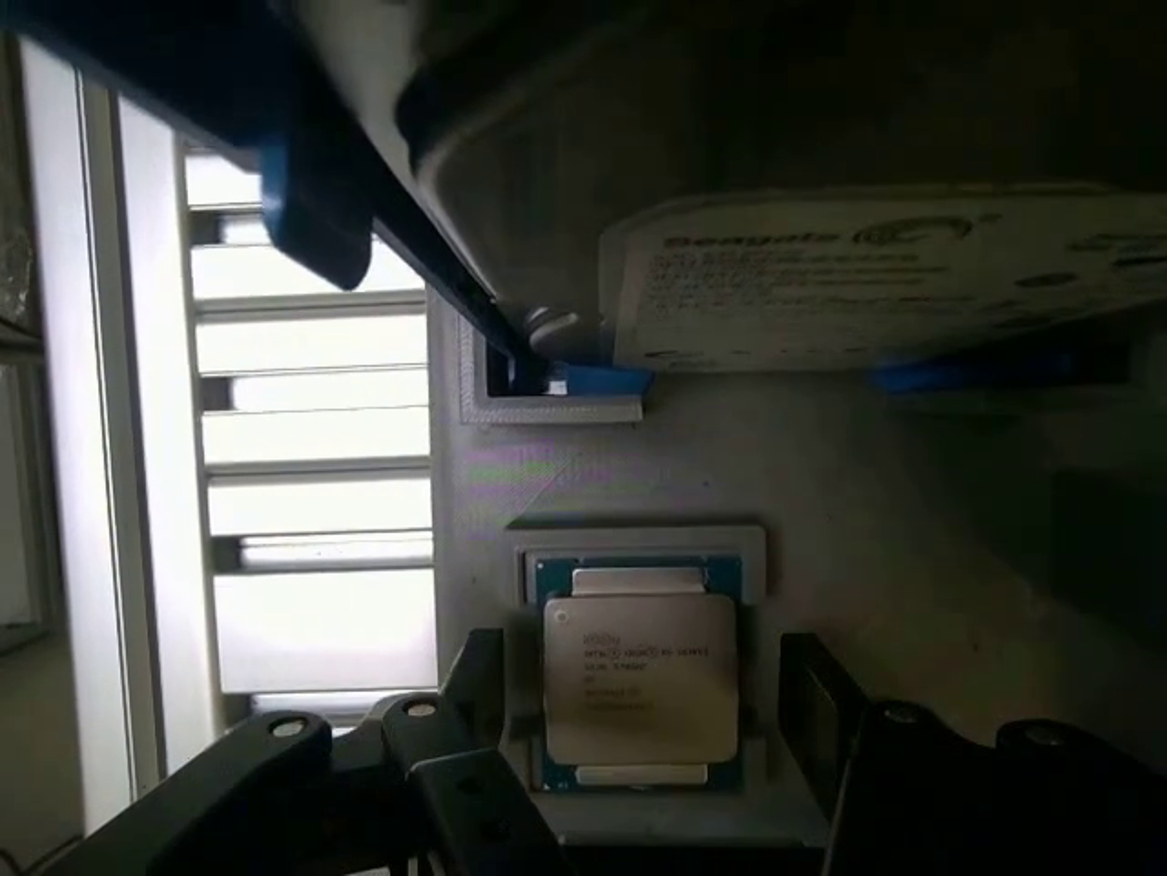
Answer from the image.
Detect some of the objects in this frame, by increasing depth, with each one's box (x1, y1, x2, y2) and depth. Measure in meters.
1. blue plastic bracket: [0, 0, 551, 394], 0.032 m
2. blue plastic bracket: [873, 336, 1131, 394], 0.138 m
3. silver computer processor: [543, 593, 738, 766], 0.154 m
4. white slatted panel: [186, 151, 438, 712], 0.175 m

